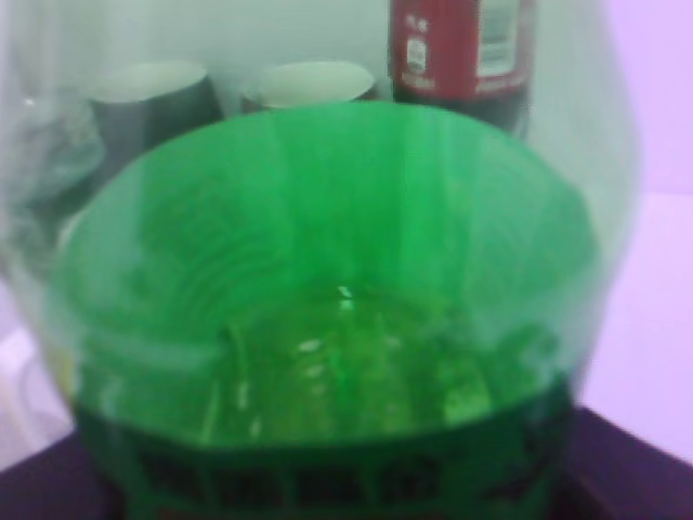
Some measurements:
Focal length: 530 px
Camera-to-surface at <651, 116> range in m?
0.393 meters

